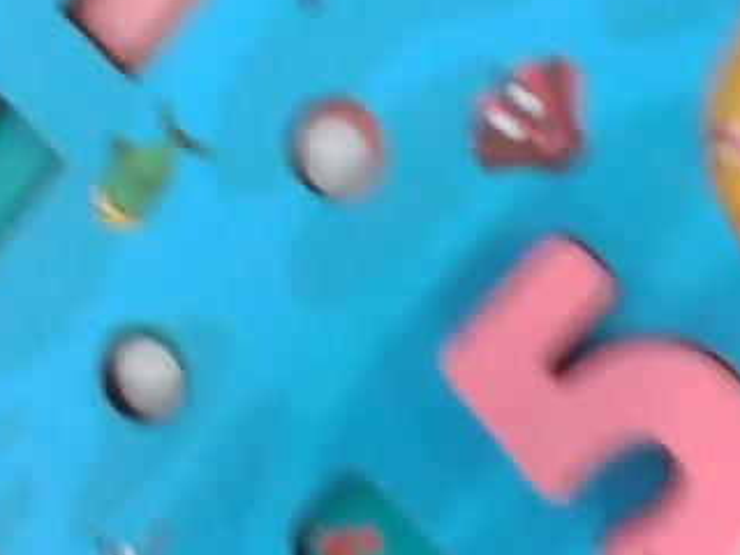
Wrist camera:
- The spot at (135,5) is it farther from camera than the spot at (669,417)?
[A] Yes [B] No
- A
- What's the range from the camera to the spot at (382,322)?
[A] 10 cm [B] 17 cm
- B
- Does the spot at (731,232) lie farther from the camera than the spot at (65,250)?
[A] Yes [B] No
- B
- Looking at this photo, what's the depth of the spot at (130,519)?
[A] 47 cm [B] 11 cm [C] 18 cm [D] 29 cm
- C
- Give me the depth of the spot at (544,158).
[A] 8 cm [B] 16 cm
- B
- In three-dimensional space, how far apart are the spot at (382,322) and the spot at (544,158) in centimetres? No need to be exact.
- 3 cm.
